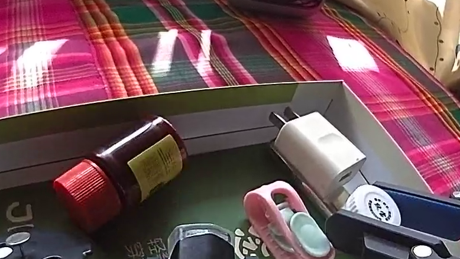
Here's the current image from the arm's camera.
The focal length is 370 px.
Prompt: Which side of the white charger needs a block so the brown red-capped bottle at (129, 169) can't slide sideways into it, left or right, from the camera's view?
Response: left

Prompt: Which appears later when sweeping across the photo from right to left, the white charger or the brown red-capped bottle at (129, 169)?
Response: the brown red-capped bottle

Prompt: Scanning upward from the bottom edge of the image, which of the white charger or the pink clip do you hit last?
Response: the white charger

